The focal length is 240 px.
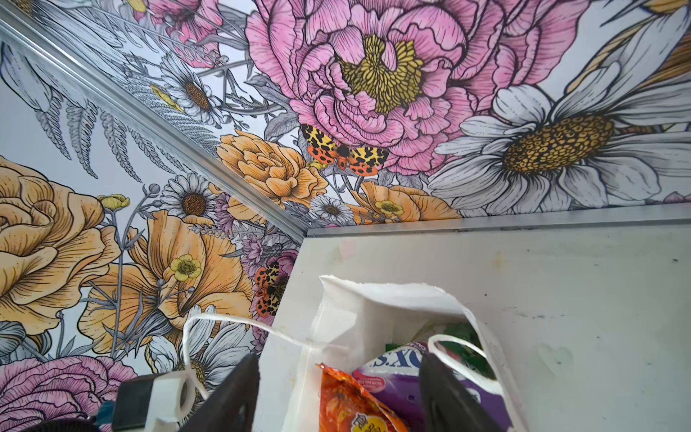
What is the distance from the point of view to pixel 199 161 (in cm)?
58.7

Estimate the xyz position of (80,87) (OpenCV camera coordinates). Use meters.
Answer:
(-0.480, -0.249, 0.452)

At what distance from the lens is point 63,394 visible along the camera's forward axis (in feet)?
1.39

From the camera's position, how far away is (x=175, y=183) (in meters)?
0.56

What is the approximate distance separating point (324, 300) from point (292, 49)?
289mm

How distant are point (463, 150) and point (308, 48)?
0.24 m

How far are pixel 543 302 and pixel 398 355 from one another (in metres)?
0.26

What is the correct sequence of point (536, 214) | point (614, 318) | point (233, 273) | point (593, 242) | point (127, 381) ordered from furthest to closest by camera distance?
point (233, 273), point (536, 214), point (593, 242), point (614, 318), point (127, 381)

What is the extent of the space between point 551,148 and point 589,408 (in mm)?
283

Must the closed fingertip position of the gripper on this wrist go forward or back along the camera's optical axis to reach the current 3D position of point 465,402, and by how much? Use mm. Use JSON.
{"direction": "back", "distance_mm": 28}

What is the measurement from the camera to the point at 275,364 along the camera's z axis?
593 mm

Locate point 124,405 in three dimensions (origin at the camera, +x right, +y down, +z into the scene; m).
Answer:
(-0.156, 0.119, 0.175)

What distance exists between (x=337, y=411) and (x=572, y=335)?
31.8 cm

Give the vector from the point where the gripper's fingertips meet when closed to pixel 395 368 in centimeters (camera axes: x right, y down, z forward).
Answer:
(5.1, 6.4, 12.0)

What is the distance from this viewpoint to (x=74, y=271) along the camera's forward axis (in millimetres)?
439

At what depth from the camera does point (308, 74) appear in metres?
0.33

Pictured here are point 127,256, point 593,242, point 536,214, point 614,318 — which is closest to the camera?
point 614,318

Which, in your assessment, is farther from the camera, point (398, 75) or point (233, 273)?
point (233, 273)

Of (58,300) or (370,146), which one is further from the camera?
(58,300)

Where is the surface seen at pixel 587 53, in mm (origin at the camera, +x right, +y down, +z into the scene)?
(223, -148, 217)

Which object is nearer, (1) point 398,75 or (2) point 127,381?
(2) point 127,381

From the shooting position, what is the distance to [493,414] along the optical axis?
153mm

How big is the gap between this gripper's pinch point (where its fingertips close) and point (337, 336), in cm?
15.4

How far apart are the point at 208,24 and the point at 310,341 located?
382 millimetres

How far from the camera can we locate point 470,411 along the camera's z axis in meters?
0.06

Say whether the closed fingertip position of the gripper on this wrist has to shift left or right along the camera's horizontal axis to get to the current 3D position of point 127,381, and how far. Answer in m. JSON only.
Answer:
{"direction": "left", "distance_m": 0.158}

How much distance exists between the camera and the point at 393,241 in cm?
54.4
